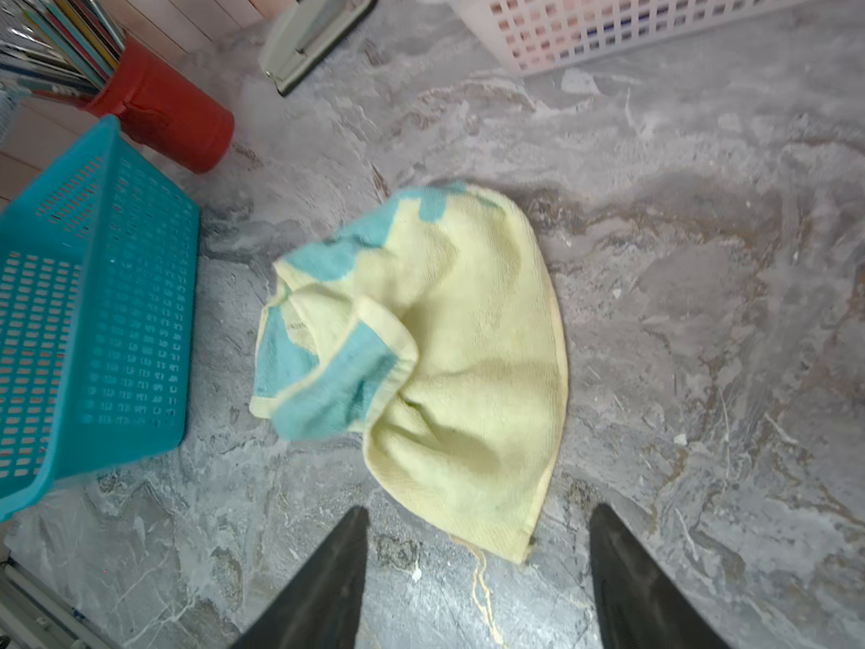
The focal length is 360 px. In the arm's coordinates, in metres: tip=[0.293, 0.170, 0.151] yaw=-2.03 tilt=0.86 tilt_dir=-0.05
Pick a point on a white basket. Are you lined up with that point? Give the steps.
White basket: pixel (540, 34)
Spot straight below the gripper: (573, 476)
Offset right in the picture ≈ 0.009 m, after correcting for the viewing angle (in raw pixels, the point is left of the landing spot)
Offset up in the picture ≈ 0.266 m
Picture right, in the arm's axes = (cos(yaw), sin(yaw)) = (cos(-2.03), sin(-2.03)) = (-0.443, -0.896)
Picture up, in the arm's axes = (-sin(yaw), cos(yaw)) = (0.896, -0.443)
Move = offset right · picture right + offset up · picture up = 0.009 · (-0.443, -0.896) + 0.266 · (0.896, -0.443) = (0.234, -0.126) m
Goal = tip + move = (0.293, 0.170) + (0.234, -0.126) = (0.527, 0.044) m
Distance to move = √(0.234² + (-0.126)²) = 0.266 m
Lined up (within 0.02 m)? 0.266 ≥ 0.02, so no
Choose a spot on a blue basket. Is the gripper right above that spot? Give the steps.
Blue basket: pixel (89, 266)
Spot straight below the gripper: (573, 476)
Offset right in the picture ≈ -0.377 m
Offset up in the picture ≈ 0.155 m
Picture right, in the arm's axes = (cos(yaw), sin(yaw)) = (cos(-2.03), sin(-2.03)) = (-0.443, -0.896)
Picture up, in the arm's axes = (-sin(yaw), cos(yaw)) = (0.896, -0.443)
Move = offset right · picture right + offset up · picture up = -0.377 · (-0.443, -0.896) + 0.155 · (0.896, -0.443) = (0.306, 0.269) m
Goal = tip + move = (0.293, 0.170) + (0.306, 0.269) = (0.599, 0.439) m
Distance to move = √(0.306² + 0.269²) = 0.407 m
Lined up (within 0.02 m)? 0.407 ≥ 0.02, so no
